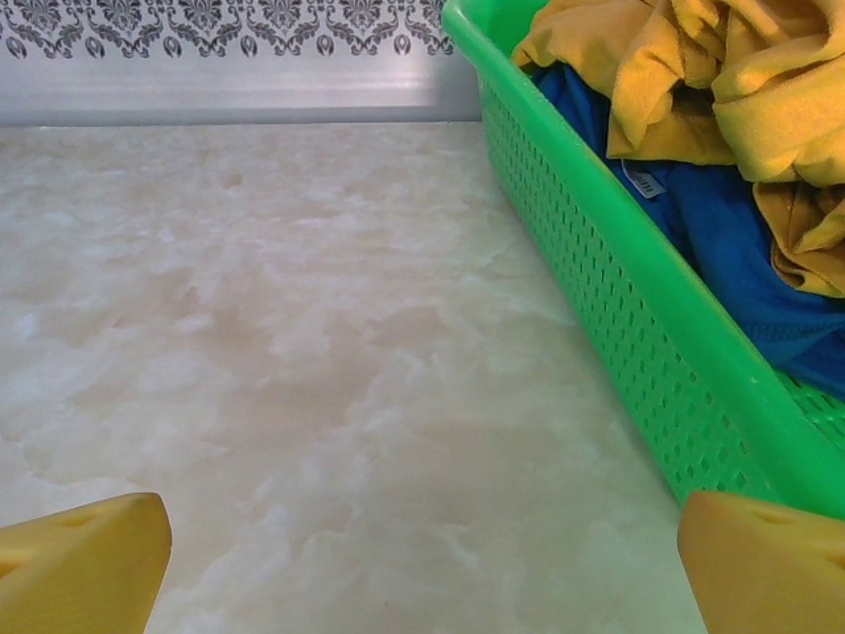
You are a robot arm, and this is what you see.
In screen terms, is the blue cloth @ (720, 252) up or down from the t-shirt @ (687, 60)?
down
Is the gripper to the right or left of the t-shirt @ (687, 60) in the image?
left
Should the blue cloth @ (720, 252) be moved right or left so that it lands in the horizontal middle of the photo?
left
